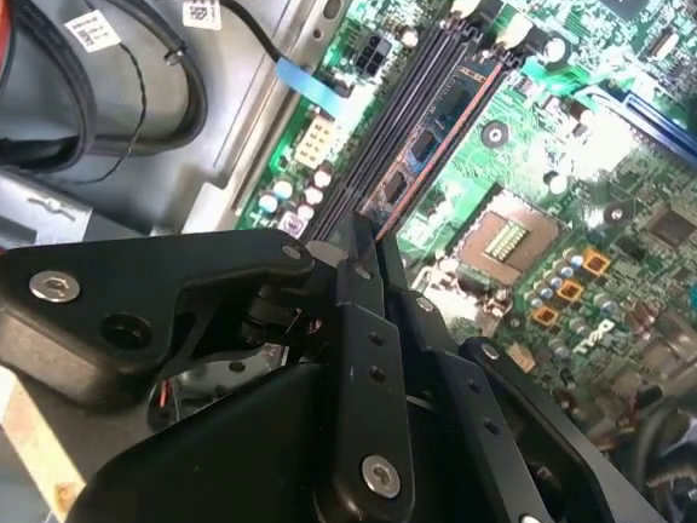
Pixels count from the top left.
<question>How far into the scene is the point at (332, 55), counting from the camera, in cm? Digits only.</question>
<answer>18.9</answer>
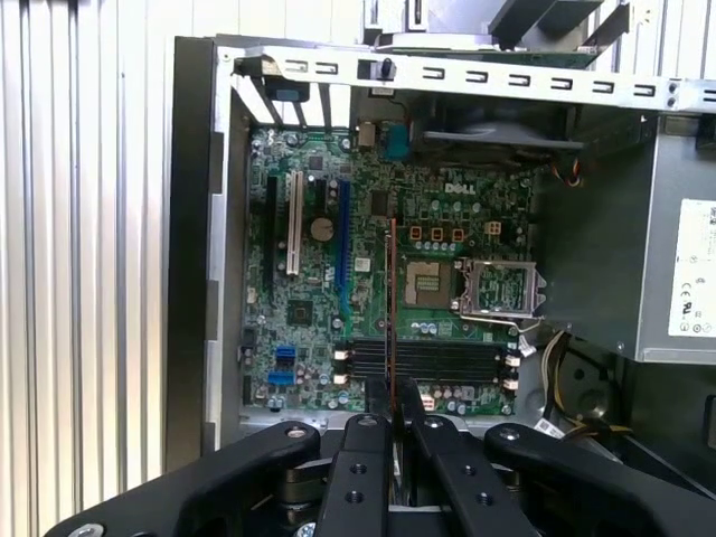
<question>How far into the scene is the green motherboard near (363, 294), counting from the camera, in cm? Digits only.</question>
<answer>38.7</answer>
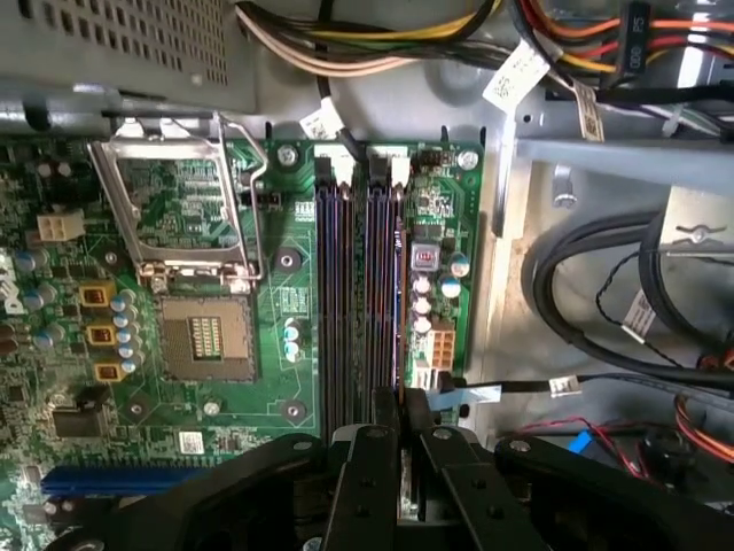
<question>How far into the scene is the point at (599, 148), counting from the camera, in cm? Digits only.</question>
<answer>11.6</answer>
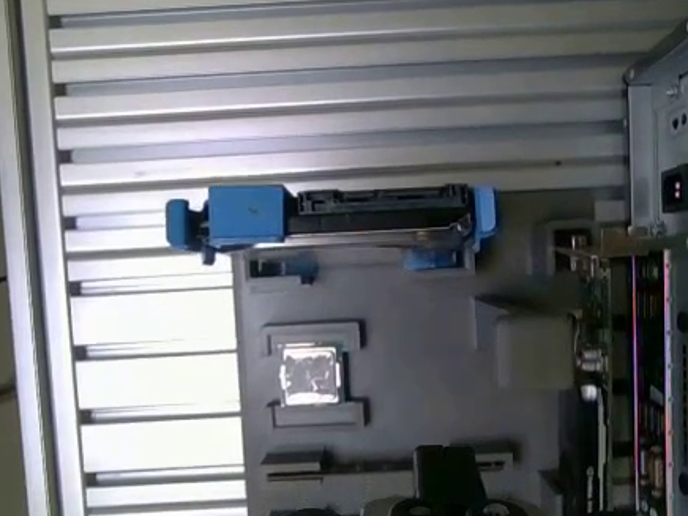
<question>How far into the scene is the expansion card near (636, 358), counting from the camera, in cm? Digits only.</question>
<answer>34.8</answer>
